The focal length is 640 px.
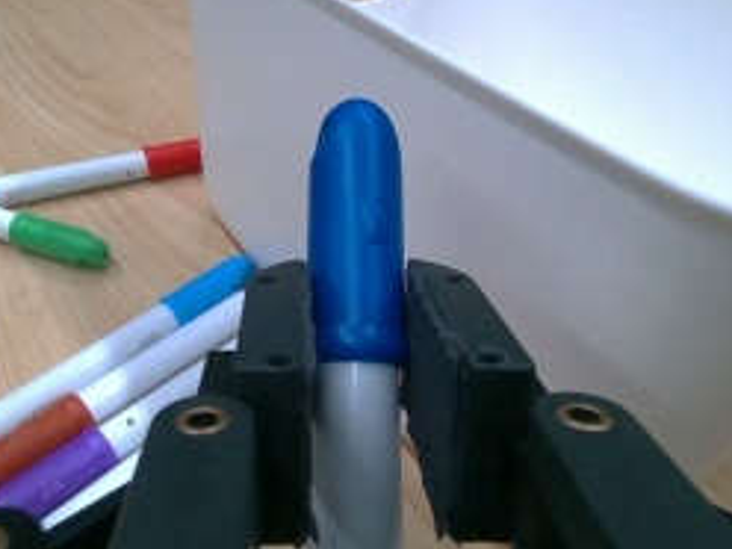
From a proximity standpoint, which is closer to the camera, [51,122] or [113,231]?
[113,231]

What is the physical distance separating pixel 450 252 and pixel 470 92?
4.6 cm

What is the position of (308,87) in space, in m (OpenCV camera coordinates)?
(-0.018, -0.057, 0.192)

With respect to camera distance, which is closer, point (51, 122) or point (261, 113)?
point (261, 113)

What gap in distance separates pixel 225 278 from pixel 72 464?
9.9cm

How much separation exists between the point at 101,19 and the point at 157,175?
0.746ft

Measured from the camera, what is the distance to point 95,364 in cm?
23.2

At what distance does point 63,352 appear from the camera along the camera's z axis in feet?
0.817

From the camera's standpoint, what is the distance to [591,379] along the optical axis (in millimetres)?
154

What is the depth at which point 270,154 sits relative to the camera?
234 millimetres

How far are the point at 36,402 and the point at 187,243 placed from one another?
0.112 m

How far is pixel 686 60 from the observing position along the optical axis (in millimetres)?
282

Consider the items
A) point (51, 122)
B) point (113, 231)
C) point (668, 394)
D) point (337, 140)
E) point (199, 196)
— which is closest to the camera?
point (337, 140)

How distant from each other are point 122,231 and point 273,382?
0.857 ft

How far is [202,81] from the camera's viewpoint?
0.847 ft

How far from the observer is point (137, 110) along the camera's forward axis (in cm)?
39.0

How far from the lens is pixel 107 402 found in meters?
0.221

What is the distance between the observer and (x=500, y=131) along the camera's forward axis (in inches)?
5.47

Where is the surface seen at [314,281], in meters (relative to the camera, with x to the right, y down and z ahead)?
(-0.008, 0.001, 0.103)

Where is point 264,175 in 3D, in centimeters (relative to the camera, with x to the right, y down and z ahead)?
(-4.0, -3.8, 24.6)

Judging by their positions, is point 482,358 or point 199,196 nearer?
point 482,358

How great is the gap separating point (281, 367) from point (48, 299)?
0.769 ft

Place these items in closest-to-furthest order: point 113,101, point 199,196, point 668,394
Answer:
point 668,394
point 199,196
point 113,101
